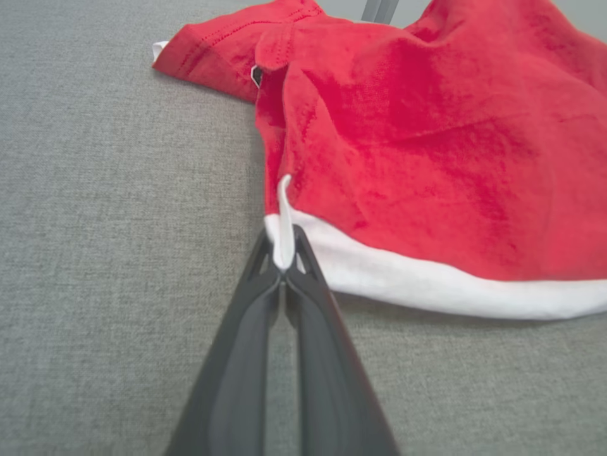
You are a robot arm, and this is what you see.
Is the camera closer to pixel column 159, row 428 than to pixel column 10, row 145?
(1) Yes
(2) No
1
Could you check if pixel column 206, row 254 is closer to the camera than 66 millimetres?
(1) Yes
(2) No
2
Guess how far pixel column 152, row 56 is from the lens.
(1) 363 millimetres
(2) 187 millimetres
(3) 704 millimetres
2
